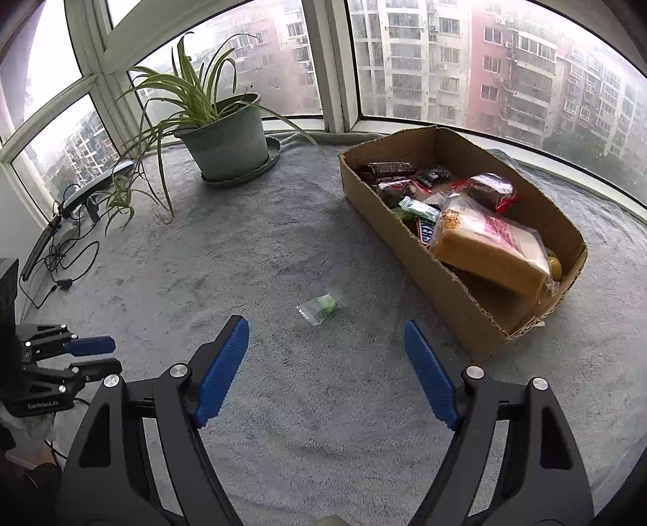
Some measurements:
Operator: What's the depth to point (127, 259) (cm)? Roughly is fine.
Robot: approx. 32 cm
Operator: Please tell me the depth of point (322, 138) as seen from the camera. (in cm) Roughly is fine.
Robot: approx. 41 cm
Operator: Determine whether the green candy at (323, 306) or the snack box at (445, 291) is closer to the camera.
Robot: the snack box
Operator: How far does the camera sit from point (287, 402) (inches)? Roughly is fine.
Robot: approx. 7 in
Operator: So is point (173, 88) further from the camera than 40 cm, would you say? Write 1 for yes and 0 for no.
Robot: 0
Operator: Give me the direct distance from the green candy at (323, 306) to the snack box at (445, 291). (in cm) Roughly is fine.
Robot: approx. 10 cm
